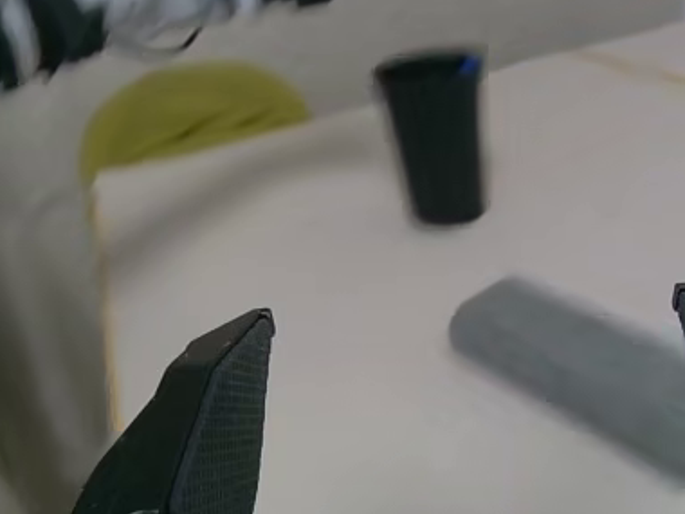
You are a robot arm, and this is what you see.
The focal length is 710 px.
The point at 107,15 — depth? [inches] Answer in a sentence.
I'd say 19.3 inches.
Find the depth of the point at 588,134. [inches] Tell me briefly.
Close to 25.2 inches.
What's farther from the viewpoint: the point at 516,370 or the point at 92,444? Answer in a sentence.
The point at 92,444 is further.
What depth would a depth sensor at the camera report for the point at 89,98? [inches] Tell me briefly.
Looks like 42.4 inches.
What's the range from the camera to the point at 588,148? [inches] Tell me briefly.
Somewhere near 24.1 inches.
